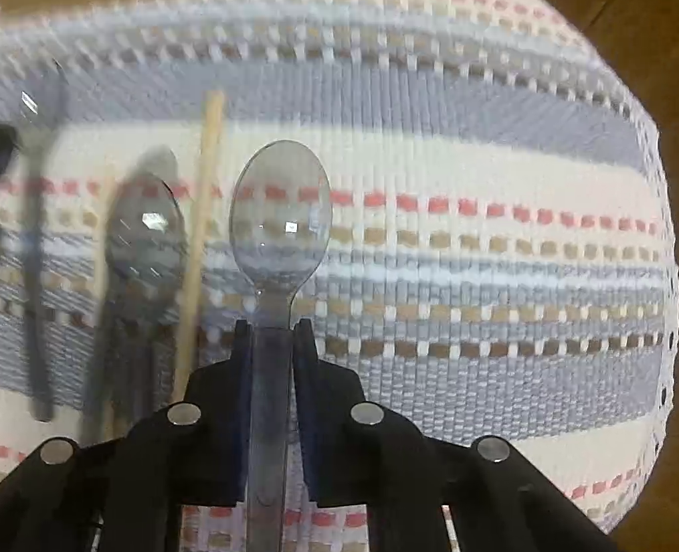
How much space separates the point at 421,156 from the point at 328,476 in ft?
0.414

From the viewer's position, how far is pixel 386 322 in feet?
0.483

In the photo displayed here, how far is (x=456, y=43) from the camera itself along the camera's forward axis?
0.169 meters

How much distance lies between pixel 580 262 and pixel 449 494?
0.446 ft

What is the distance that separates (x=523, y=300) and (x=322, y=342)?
0.274ft

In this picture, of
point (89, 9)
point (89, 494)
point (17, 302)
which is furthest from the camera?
point (89, 9)

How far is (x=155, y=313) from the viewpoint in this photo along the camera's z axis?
5.33 inches

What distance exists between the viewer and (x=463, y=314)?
152mm

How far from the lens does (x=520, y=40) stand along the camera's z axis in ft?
0.580

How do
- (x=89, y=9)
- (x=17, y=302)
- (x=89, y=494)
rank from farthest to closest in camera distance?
(x=89, y=9) → (x=17, y=302) → (x=89, y=494)

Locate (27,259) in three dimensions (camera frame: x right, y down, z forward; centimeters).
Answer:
(-12.3, -0.4, 12.9)

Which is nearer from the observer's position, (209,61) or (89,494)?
(89,494)

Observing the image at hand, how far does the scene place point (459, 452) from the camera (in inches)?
2.97

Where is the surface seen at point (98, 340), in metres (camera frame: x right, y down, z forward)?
(-0.086, 0.026, 0.131)

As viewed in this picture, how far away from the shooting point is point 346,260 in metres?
0.148

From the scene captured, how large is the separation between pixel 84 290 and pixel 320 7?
6.34 inches

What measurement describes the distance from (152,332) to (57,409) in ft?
0.172

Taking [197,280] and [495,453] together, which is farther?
[197,280]

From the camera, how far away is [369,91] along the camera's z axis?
6.24 inches

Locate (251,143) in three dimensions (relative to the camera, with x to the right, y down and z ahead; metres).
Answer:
(-0.033, -0.050, 0.148)

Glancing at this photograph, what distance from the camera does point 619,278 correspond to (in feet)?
0.549

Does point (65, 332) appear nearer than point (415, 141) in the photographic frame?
Yes
